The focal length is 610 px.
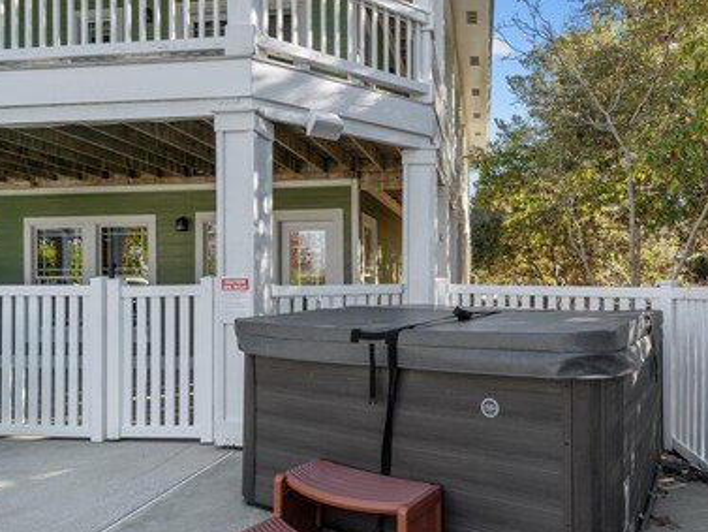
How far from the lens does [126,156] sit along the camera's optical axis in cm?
838

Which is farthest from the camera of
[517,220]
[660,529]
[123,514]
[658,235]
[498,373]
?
[517,220]

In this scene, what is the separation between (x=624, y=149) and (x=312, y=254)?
4546mm

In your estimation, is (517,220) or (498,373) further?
(517,220)

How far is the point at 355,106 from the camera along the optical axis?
530cm

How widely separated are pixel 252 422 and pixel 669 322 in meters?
2.88

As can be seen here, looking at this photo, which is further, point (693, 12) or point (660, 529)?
point (693, 12)

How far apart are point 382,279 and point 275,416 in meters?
8.14

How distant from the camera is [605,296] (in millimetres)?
4494

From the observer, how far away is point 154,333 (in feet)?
16.2

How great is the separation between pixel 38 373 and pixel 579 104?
6459mm

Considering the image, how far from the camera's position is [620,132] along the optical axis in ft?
23.2

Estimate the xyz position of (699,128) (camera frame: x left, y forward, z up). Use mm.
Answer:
(-3018, 4978, 1199)

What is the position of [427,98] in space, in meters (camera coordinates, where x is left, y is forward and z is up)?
(-0.71, 5.70, 1.56)

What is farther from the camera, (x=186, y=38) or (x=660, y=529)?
(x=186, y=38)

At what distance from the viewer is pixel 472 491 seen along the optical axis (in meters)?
2.43

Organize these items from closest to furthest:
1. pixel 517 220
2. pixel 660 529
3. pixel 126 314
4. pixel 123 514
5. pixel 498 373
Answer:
pixel 498 373
pixel 660 529
pixel 123 514
pixel 126 314
pixel 517 220

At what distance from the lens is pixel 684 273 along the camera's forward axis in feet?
24.4

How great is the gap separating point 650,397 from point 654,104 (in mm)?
4710

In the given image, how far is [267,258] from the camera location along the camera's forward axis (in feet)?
16.0

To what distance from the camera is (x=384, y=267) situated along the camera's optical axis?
11506mm

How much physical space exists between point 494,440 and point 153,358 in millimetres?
3262

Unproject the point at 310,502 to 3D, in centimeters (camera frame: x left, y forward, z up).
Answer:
(19, 290, -112)
